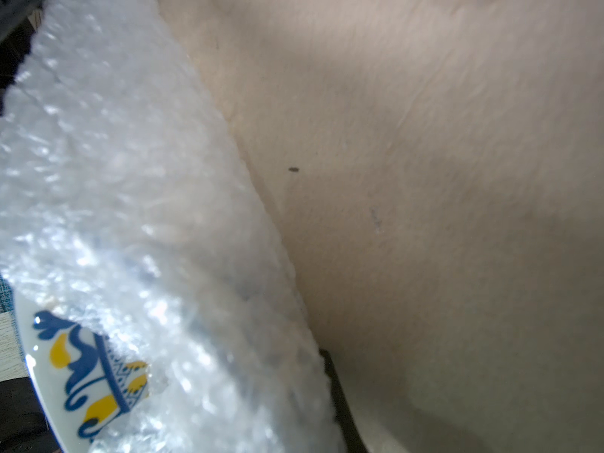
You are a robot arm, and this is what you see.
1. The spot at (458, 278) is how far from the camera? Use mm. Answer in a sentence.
Along the camera's viewing axis, the spot at (458, 278) is 62 millimeters out.
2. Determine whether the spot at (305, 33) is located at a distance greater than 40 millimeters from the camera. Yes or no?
Yes
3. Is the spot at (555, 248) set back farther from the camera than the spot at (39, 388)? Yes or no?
No
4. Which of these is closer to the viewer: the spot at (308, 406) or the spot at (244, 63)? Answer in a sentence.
Between the spot at (308, 406) and the spot at (244, 63), the one that comes first in depth is the spot at (308, 406).
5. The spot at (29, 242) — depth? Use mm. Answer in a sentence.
The camera is separated from the spot at (29, 242) by 62 millimeters.
